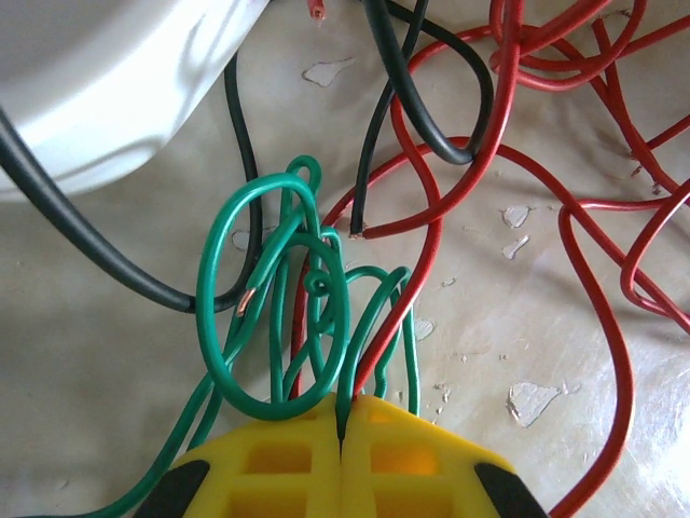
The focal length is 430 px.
Question: Which has the larger distance to the camera, the spot at pixel 244,283 or the spot at pixel 642,324?
Answer: The spot at pixel 642,324.

Question: Let me know the depth of the spot at pixel 529,122.
Answer: 14 cm.

Question: What depth would a depth sensor at the camera report for the spot at pixel 159,367?
Answer: 11 cm.

Question: Estimate the distance between the camera and the spot at pixel 373,188.
Answer: 12 cm.

